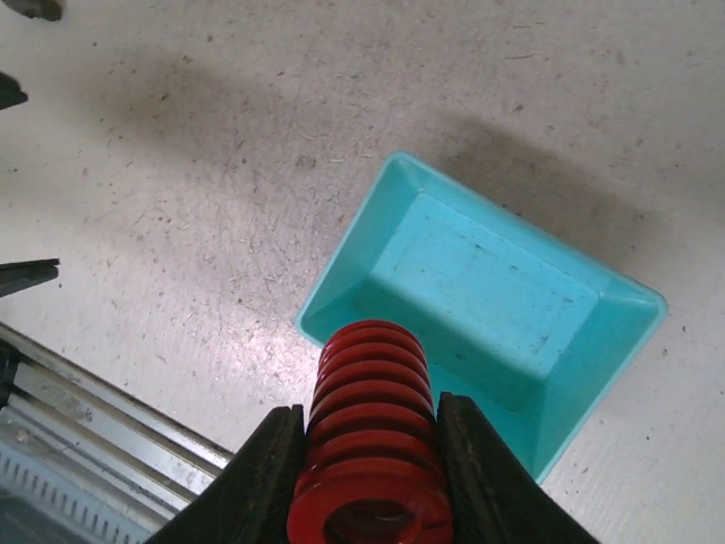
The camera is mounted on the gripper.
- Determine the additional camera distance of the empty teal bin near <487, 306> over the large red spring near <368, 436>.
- 7.6 in
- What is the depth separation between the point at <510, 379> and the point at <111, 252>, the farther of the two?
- 2.9 in
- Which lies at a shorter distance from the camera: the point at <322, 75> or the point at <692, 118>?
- the point at <692, 118>
